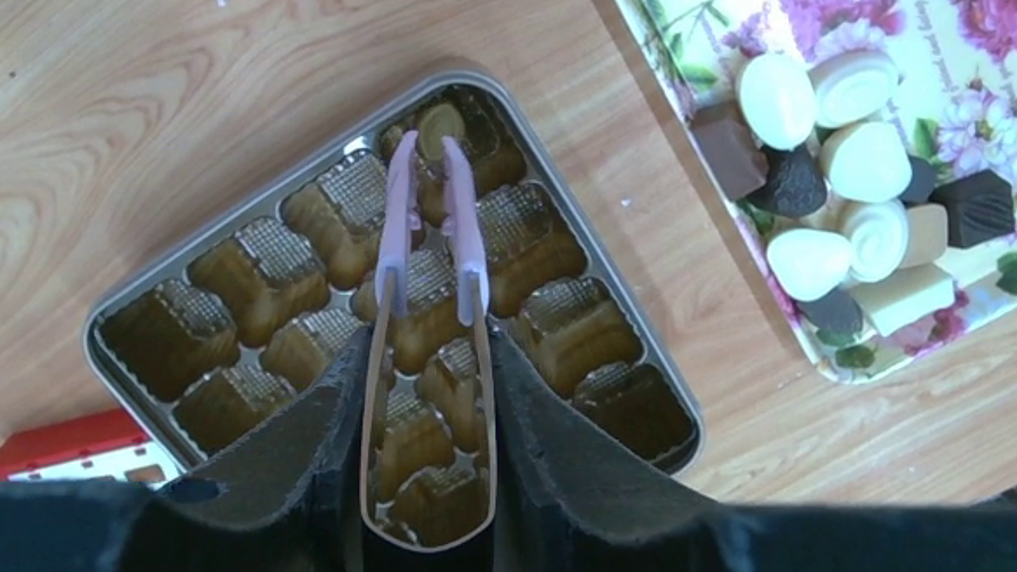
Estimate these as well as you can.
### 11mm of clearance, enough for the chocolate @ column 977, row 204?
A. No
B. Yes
A

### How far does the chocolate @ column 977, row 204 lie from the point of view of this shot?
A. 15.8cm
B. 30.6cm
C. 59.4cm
B

